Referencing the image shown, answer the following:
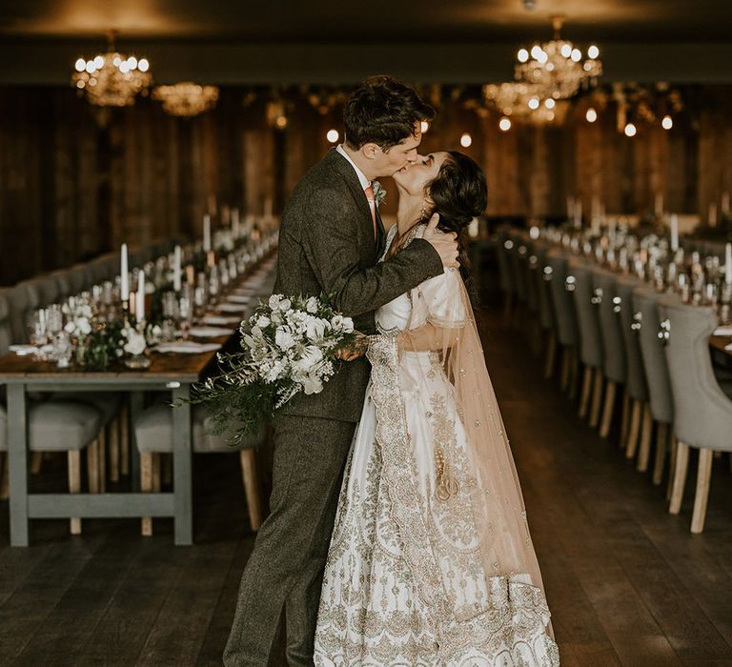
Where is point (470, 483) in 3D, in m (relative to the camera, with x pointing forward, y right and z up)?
(3.45, 0.30, -0.44)

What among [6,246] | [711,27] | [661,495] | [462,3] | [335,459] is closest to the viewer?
[335,459]

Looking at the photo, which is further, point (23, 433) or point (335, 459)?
point (23, 433)

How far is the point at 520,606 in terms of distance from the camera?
3.45 metres

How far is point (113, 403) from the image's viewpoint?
5.80 m

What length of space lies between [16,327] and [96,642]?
9.84ft

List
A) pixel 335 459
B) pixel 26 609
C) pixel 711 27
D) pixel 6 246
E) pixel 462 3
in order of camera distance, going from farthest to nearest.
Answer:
pixel 6 246 → pixel 711 27 → pixel 462 3 → pixel 26 609 → pixel 335 459

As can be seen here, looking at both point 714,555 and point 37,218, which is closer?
point 714,555

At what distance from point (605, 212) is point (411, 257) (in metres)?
14.2

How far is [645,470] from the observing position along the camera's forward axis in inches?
249

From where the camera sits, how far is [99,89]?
36.7 feet

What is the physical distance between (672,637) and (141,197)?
521 inches

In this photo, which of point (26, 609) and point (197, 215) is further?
point (197, 215)

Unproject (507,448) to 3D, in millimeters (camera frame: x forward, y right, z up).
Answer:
(3557, 425, -345)

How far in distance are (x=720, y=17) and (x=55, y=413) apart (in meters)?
8.43

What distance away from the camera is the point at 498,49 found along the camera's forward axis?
1366 centimetres

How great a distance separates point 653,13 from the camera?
10.9 meters

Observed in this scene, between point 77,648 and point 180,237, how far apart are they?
425 inches

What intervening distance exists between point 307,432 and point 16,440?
6.84ft

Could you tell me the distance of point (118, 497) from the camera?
16.5 ft

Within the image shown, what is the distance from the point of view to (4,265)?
49.9 feet

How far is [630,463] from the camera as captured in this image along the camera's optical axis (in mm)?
6496

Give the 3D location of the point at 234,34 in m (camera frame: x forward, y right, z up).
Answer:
(12.45, -1.38, 3.14)
